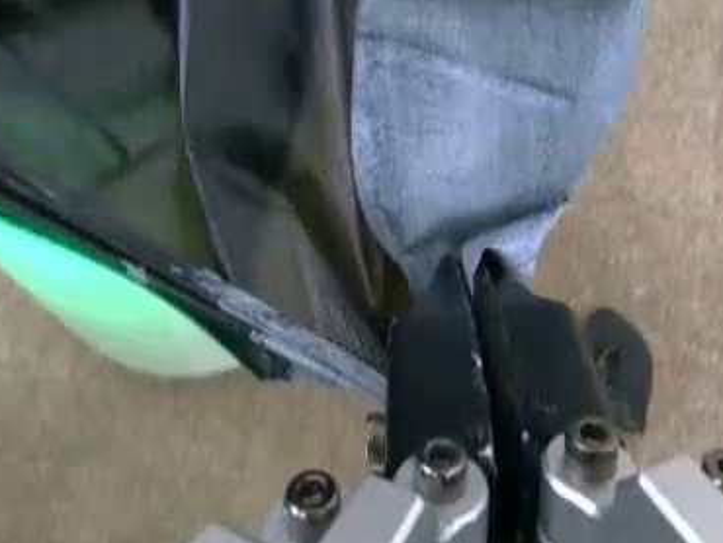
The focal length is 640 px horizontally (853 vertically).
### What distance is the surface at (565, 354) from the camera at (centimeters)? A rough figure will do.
11

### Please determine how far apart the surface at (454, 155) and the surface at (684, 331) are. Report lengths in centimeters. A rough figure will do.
36

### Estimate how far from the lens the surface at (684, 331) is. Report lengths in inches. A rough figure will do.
17

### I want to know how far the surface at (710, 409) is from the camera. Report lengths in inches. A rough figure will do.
16

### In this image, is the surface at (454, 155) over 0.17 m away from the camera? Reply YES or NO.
NO

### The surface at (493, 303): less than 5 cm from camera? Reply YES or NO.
NO

